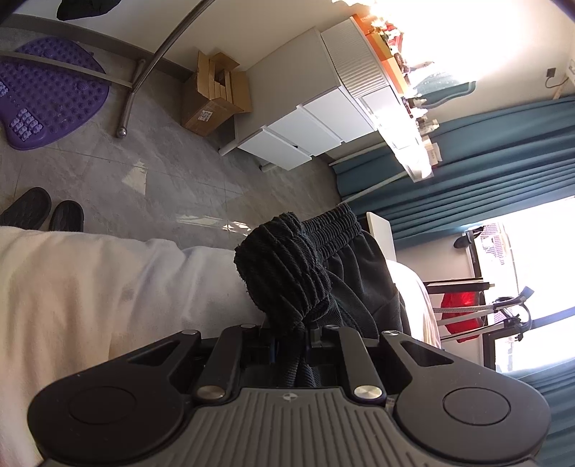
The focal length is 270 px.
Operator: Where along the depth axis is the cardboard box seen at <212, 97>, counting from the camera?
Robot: 86.8 centimeters
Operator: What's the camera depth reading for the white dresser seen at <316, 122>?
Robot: 96.3 centimeters
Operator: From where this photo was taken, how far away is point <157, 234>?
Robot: 79.7 centimeters
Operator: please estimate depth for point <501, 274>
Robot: 154.6 centimeters
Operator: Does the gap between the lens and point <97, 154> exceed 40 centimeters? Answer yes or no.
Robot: Yes
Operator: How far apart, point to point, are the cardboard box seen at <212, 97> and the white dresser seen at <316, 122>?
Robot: 41.9 centimeters
